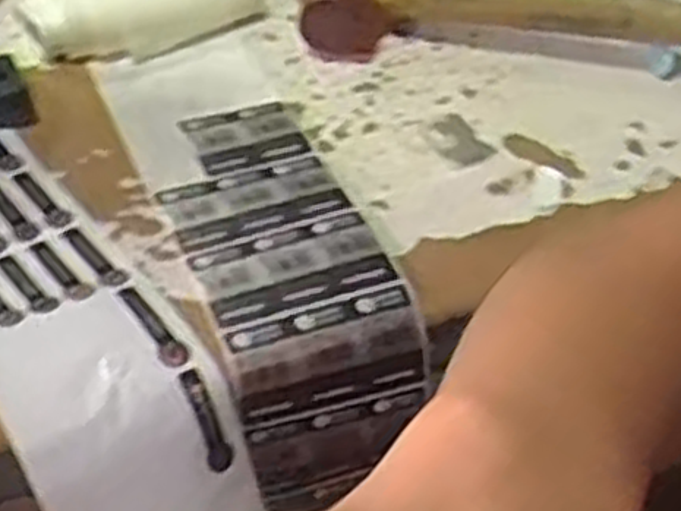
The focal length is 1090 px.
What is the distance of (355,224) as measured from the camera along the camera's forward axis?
0.572 m

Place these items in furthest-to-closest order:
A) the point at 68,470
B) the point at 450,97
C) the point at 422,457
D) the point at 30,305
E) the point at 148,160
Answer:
the point at 450,97 > the point at 148,160 > the point at 30,305 > the point at 68,470 > the point at 422,457

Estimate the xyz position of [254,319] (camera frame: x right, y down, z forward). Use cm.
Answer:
(-4.2, 3.2, 52.9)

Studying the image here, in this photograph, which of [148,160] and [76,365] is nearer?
[76,365]

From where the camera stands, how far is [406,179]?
618 millimetres

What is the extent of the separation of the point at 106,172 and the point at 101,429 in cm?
18.0

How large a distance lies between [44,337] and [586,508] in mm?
345

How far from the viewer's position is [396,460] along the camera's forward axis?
0.680 ft

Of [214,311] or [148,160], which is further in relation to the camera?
[148,160]

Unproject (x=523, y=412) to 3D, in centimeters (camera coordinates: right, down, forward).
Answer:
(3.7, 3.2, 22.3)

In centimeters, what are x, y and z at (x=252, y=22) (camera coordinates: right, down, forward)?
(-6.0, -15.7, 74.0)

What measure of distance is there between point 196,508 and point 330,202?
18.0cm

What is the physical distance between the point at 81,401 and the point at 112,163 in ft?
0.579

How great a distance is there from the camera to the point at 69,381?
0.488 metres

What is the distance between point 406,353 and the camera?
54.5cm

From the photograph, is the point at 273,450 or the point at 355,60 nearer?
the point at 273,450

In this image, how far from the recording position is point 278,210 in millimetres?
586

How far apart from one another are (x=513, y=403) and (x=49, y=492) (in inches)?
12.14

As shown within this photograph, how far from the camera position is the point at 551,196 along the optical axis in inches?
24.14

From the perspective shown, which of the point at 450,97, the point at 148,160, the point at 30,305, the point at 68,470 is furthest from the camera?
the point at 450,97

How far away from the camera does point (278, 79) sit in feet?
2.214

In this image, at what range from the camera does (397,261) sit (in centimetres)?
56.7

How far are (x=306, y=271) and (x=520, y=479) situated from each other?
349 millimetres
